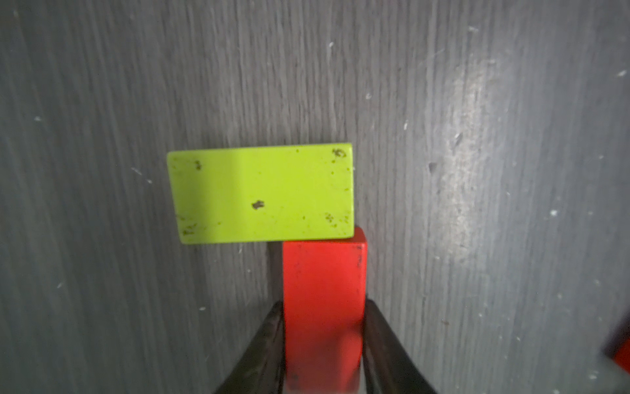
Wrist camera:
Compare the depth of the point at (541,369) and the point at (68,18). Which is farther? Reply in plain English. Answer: The point at (541,369) sits farther back.
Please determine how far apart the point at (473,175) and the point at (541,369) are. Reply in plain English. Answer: Straight line: 91 millimetres.
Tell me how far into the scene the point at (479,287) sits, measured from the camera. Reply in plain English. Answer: 90 millimetres, roughly.
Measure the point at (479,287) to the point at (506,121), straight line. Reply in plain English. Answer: They're about 61 millimetres apart.
